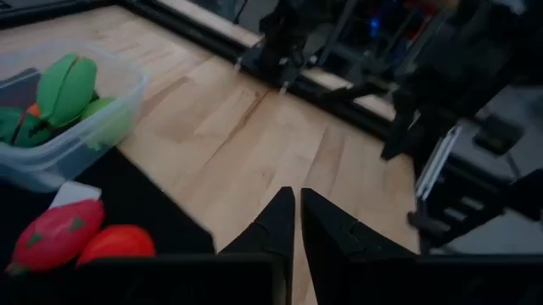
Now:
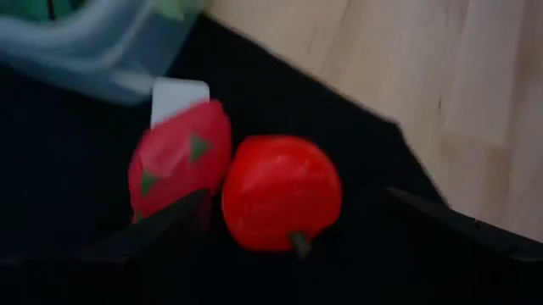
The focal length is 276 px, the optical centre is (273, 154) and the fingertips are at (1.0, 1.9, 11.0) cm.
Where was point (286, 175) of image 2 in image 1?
[120, 247]
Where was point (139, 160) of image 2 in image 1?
[33, 226]
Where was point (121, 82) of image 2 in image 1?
[42, 179]
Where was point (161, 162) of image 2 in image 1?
[48, 229]
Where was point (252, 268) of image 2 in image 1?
out of view
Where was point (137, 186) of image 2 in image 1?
[24, 242]
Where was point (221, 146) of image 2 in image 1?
[92, 226]
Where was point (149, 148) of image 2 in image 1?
[43, 220]
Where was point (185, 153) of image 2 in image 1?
[66, 226]
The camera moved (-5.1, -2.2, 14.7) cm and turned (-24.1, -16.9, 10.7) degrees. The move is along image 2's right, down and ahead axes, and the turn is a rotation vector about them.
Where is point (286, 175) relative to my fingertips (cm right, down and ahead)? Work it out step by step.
In image 1: (120, 247)
Lens distortion: small
With the camera's turn undone = (120, 247) rotated by (24.1, 16.9, -10.7) degrees = (226, 140)
Parallax in x = 226 - 286 = -60 px
Pixels from centre = 226 - 273 = -47 px
Depth = (focal length * move right - pixels from centre * move ahead) / parallax = (276 * (-5.1) - (-47) * 14.7) / (-60) = (-1407.6 - (-690.9)) / (-60) = -716.7 / (-60) = 11.9 cm
Right of the camera = (x - centre x) * depth / focal length = (286 - 273) * 11.9 / 276 = 0.6 cm
Down from the camera = (y - centre y) * depth / focal length = (175 - 154) * 11.9 / 276 = 0.9 cm
Offset = (right, down, depth) - fingertips = (0.6, 0.9, 11.9) - (1.0, 1.9, 11.0) = (-0.4, -1.0, 0.9) cm
If I closed now, would that point be between the fingertips? maybe
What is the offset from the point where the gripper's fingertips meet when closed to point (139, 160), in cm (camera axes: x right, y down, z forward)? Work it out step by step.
In image 1: (33, 226)
Lens distortion: small
With the camera's turn undone = (33, 226) rotated by (24.1, 16.9, -10.7) degrees = (159, 134)
Parallax in y = 134 - 160 = -26 px
Pixels from centre = 134 - 154 = -20 px
Depth = (focal length * move down - pixels from centre * move ahead) / parallax = (276 * (-2.2) - (-20) * 14.7) / (-26) = (-607.2 - (-294)) / (-26) = -313.2 / (-26) = 12.0 cm
Right of the camera = (x - centre x) * depth / focal length = (139 - 273) * 12.0 / 276 = -5.8 cm
Down from the camera = (y - centre y) * depth / focal length = (160 - 154) * 12.0 / 276 = 0.3 cm
Offset = (right, down, depth) - fingertips = (-5.8, 0.3, 12.0) - (1.0, 1.9, 11.0) = (-6.8, -1.6, 1.0) cm
If I closed now, would that point be between the fingertips? no
